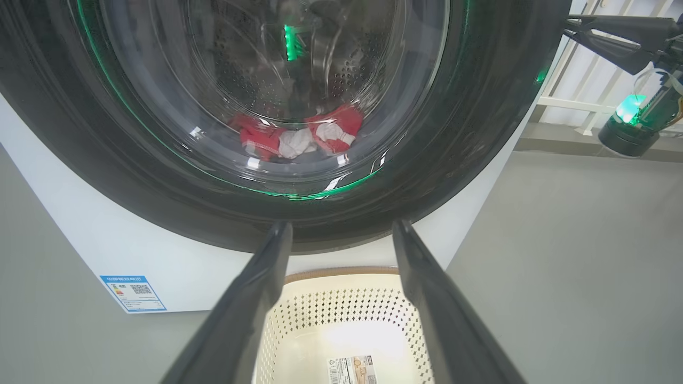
Q: Depth reading at point 430,225?
A: 41.0 centimetres
Q: camera to point 113,88 distance pls
A: 23.0 centimetres
Q: Point 69,312 is how far from the camera?
A: 45.3 centimetres
Q: How far does point 602,174 lie from the point of view of this shot?
A: 113.0 centimetres
Q: Tell me the distance from the viewpoint to point 211,212.
A: 29.9 centimetres
Q: the depth at point 182,176?
A: 28.0 centimetres
Q: Taking depth into account, what's the distance between point 211,212 and point 430,225?
A: 31.5 centimetres
